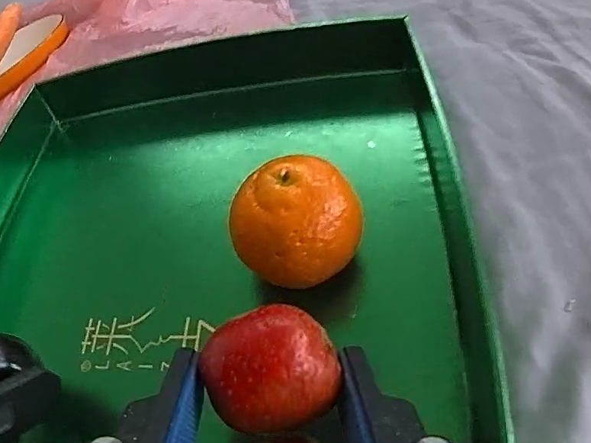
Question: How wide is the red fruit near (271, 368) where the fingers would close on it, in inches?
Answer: 1.2 inches

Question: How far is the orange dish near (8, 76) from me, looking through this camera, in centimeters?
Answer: 33.9 centimeters

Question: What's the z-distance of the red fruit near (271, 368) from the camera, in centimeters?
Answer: 10.0 centimeters

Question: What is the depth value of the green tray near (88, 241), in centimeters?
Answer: 19.9 centimeters

